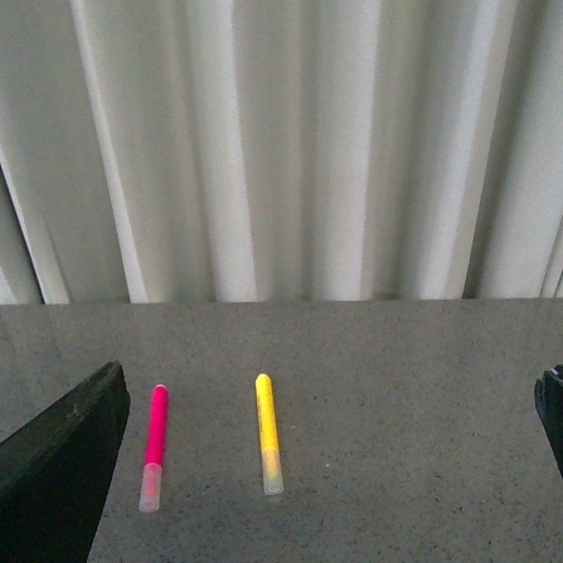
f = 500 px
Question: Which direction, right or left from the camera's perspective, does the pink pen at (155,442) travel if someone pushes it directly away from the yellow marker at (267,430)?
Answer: left

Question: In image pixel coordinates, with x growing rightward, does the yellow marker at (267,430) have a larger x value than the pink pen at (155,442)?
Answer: yes

